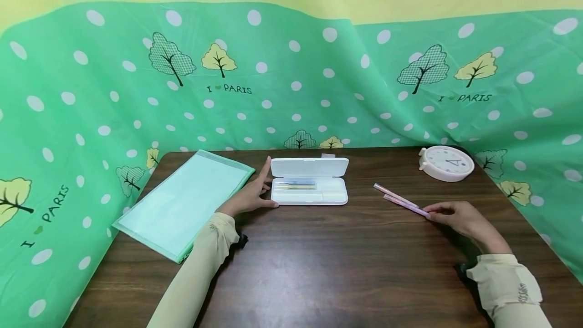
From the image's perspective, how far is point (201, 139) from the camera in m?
0.697

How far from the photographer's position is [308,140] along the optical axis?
68.6cm

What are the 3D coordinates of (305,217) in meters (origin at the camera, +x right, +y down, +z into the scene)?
(0.056, 0.150, 0.538)

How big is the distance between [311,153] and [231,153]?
276 millimetres

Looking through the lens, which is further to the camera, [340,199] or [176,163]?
[176,163]

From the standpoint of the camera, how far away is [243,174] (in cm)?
63.7

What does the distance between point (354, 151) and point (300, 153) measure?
0.586ft

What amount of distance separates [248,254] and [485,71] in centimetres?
70.2

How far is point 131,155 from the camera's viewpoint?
585 mm

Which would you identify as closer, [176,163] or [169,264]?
[169,264]

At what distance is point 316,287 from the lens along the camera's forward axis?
16.89 inches

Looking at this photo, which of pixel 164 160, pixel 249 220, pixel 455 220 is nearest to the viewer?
pixel 455 220

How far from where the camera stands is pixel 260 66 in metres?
0.485

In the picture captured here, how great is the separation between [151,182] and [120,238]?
0.185m

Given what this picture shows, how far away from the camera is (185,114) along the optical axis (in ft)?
2.005

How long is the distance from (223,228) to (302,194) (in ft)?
0.748

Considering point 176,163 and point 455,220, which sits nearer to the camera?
point 455,220

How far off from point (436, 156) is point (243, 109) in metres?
0.575

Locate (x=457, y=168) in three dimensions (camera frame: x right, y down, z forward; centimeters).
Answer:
(48.1, 1.2, 58.9)

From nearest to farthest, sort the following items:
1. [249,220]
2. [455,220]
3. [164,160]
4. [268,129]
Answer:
[455,220] → [249,220] → [268,129] → [164,160]

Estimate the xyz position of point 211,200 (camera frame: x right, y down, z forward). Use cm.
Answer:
(-20.3, 11.1, 59.8)

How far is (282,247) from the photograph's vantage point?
1.607 feet

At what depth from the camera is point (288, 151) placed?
2.388 ft
